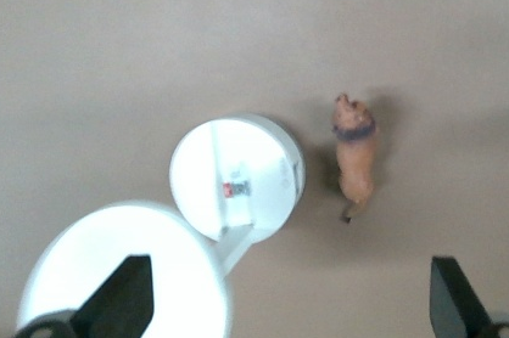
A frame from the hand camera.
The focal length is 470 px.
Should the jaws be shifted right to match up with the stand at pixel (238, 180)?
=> No.
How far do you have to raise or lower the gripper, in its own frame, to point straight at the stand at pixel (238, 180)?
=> You'd move 2.8 cm down.
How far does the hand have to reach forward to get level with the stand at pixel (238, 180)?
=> I'd say 25.9 cm.
